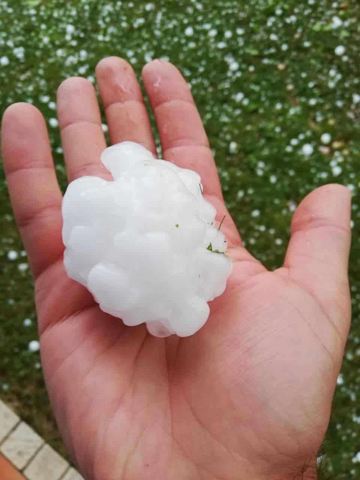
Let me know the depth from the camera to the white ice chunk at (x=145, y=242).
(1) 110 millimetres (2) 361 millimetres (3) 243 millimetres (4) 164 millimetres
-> (3)
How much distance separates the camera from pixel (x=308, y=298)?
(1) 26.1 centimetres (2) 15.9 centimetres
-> (1)
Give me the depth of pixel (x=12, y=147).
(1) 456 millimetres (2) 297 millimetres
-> (2)
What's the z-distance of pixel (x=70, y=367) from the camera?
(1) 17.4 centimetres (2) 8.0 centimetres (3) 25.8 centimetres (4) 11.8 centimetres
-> (3)
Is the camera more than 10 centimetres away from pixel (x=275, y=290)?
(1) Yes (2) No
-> (1)
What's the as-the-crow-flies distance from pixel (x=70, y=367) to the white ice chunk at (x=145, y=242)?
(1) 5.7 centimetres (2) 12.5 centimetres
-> (1)
